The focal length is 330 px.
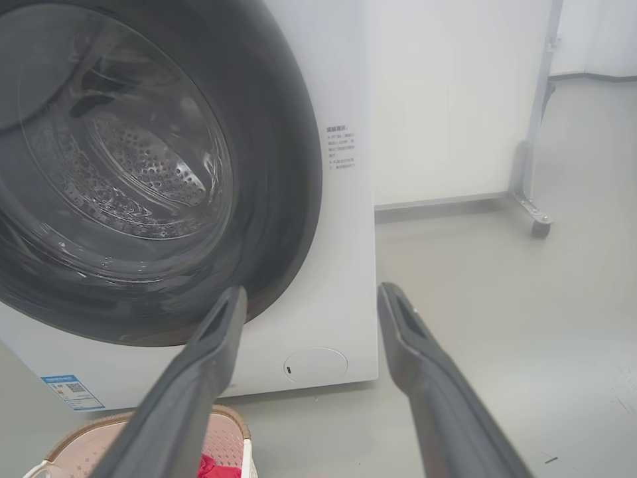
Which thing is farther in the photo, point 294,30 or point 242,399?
point 242,399

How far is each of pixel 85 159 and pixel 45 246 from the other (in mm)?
126

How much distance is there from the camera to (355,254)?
0.43 metres

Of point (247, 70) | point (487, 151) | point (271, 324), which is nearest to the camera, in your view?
point (247, 70)

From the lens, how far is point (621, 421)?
408mm

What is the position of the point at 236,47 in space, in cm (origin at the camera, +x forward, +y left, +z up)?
(27.6, 6.8, 15.7)

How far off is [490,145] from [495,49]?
227 mm

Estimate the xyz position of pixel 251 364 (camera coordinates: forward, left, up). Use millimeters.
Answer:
(532, 114, -212)

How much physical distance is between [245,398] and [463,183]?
2.634 feet

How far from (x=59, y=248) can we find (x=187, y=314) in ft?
0.61

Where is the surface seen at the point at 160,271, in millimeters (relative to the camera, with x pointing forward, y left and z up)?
(453, 224, -46)

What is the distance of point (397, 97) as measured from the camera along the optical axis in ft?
2.68

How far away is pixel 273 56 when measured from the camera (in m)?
0.28

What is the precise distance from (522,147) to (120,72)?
960mm

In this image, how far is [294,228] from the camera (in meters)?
0.35

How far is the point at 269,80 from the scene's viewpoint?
287 mm

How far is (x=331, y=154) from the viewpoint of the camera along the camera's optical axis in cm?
35.5

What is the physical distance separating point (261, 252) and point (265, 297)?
2.51 inches

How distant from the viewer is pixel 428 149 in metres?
0.89

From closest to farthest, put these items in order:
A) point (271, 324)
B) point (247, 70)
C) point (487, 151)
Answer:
1. point (247, 70)
2. point (271, 324)
3. point (487, 151)

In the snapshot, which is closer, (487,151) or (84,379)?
(84,379)

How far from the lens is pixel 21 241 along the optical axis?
38.4 centimetres
